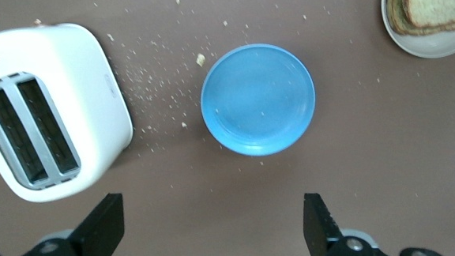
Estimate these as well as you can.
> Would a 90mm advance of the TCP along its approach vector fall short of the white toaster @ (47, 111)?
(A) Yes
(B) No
A
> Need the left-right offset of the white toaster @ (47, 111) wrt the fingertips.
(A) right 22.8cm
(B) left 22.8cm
B
